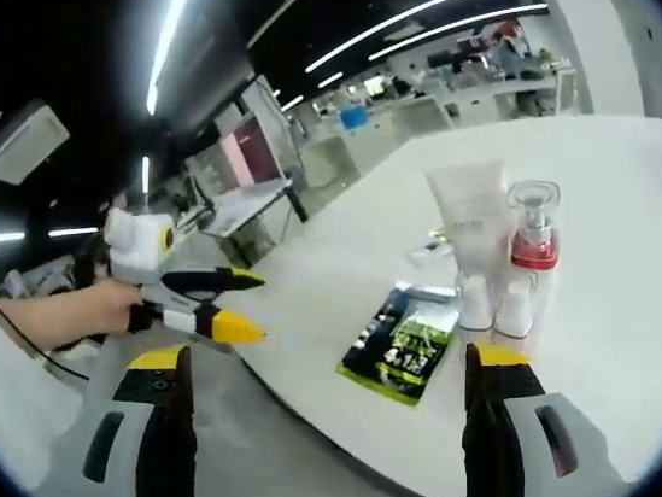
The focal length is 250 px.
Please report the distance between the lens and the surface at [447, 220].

18.2 cm

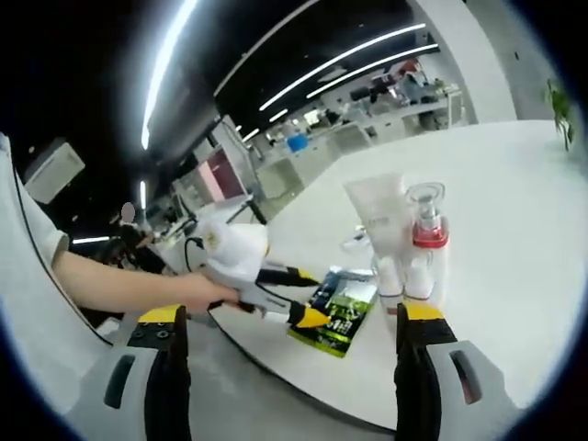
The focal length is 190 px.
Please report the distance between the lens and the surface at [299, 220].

67.8 cm

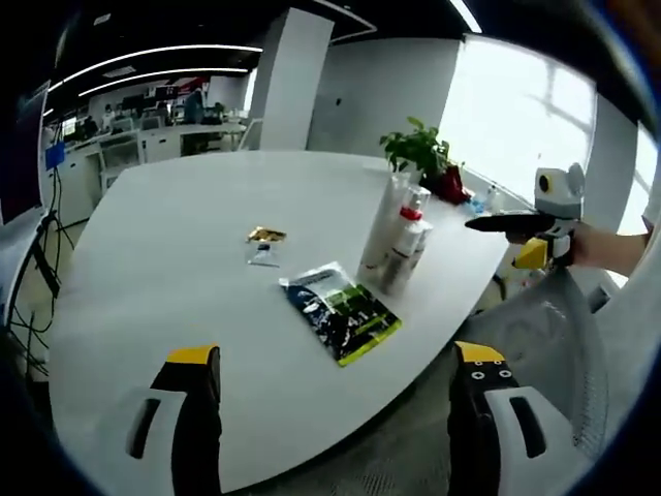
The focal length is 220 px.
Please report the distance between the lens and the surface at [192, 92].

260.0 cm

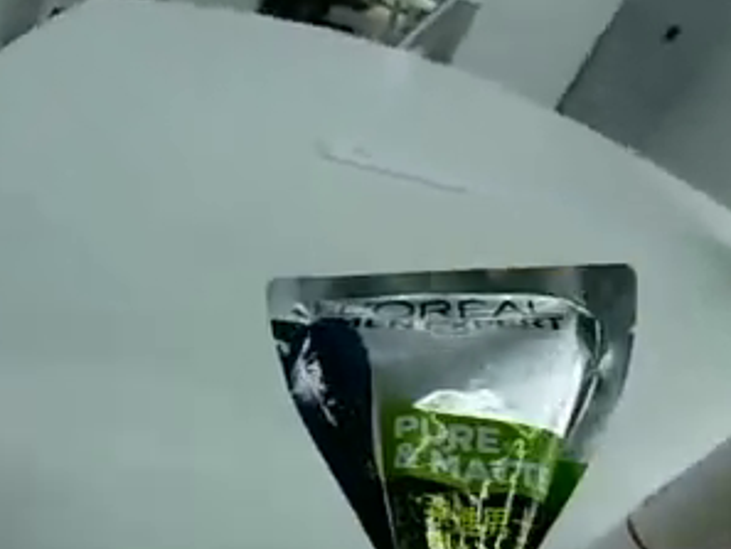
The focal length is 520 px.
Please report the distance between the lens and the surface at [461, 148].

65.2 cm

